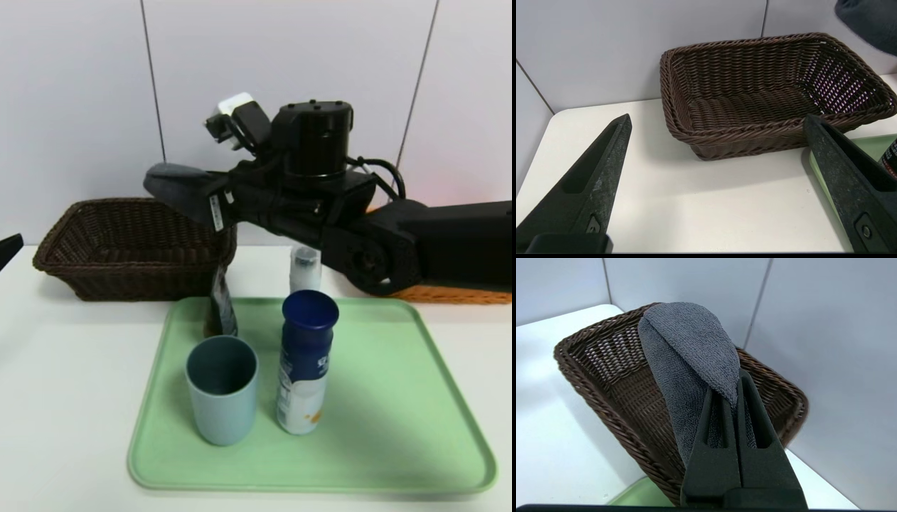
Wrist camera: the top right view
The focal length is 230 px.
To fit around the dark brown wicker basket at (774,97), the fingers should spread 19cm.
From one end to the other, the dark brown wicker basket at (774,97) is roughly 30cm.
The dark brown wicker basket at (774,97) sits 43cm from the camera.
